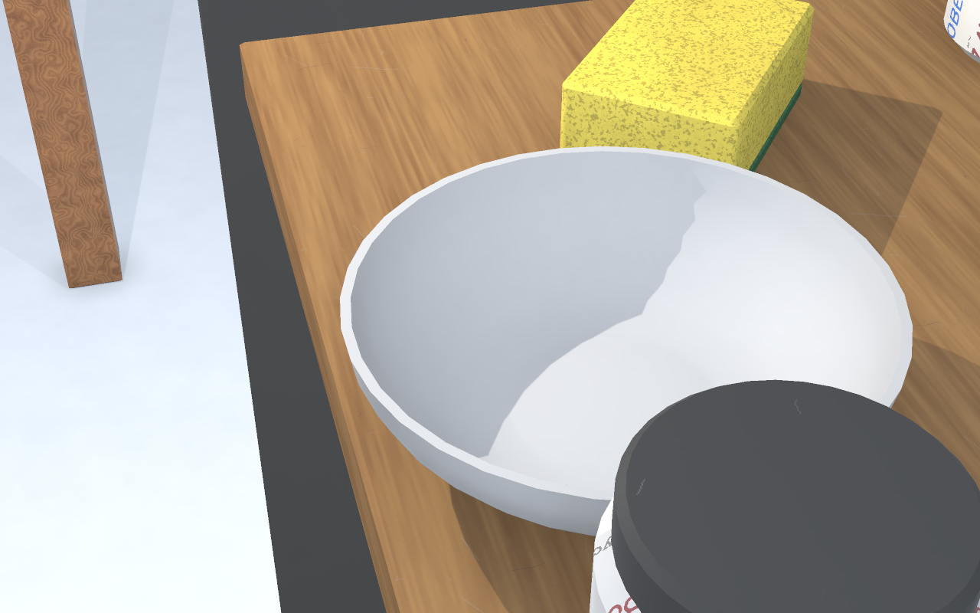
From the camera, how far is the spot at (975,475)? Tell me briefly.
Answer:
That's 402 millimeters.
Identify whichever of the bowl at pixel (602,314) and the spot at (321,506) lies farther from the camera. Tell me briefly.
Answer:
The spot at (321,506) is farther.
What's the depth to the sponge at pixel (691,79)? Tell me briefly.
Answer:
500 millimeters from the camera.
